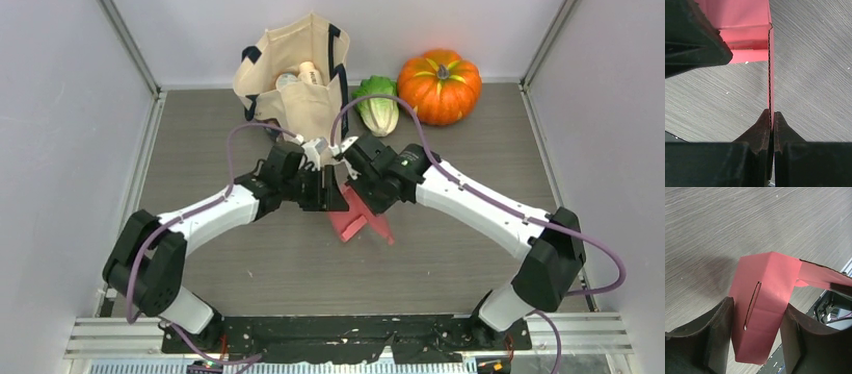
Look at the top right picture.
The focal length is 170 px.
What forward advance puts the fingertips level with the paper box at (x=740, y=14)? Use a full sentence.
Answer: The remaining forward travel before the fingers are even with the paper box at (x=740, y=14) is 1.0 inches.
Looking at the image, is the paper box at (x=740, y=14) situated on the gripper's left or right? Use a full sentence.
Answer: In this image, the paper box at (x=740, y=14) sits on the gripper's left.
